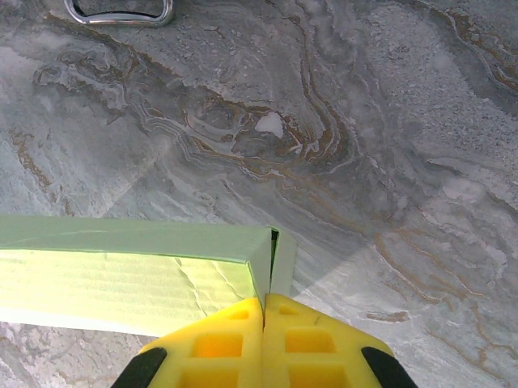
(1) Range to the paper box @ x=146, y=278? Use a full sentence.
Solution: From the viewpoint of this photo, the paper box @ x=146, y=278 is 0.098 meters away.
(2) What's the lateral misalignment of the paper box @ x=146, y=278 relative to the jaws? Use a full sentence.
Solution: The lateral shift required before the jaws line up with the paper box @ x=146, y=278 is 0.036 meters left.
